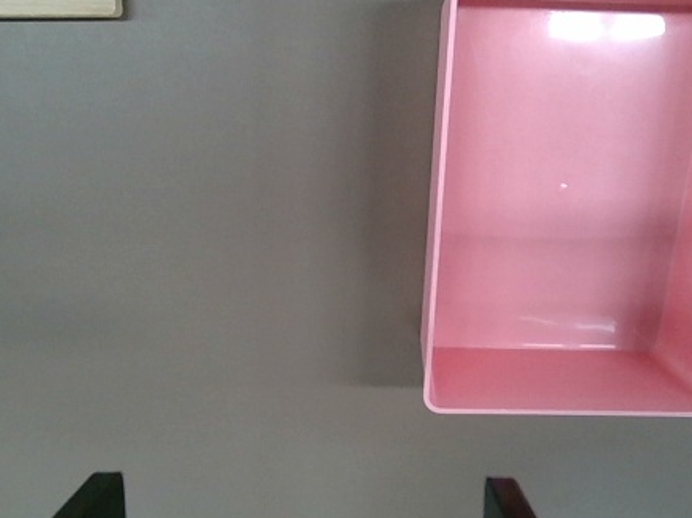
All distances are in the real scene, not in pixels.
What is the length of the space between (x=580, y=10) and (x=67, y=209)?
45.5cm

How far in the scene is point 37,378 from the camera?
0.570 meters

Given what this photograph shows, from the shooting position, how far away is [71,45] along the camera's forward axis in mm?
489

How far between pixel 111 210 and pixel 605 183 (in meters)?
0.425

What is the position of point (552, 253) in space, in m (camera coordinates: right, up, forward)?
(0.182, 0.005, 0.539)

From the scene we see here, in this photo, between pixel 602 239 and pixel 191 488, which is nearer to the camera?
pixel 602 239

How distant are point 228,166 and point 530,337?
311 mm

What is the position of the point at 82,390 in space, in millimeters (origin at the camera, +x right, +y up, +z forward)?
(-248, -124, 574)

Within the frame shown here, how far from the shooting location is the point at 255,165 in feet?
1.694

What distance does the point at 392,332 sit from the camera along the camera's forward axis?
1.835 ft

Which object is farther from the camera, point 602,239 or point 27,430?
point 27,430

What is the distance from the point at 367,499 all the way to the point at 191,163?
1.209 ft

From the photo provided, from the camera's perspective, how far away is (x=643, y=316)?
55.6 cm

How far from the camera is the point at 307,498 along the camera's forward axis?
0.609 m

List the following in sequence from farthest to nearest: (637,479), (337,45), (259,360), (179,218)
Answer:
(637,479)
(259,360)
(179,218)
(337,45)

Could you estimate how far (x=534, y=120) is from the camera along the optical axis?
507mm

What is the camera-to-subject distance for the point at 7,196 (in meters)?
0.522

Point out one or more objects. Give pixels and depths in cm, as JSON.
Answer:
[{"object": "bin", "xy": [601, 187], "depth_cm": 52.3}]
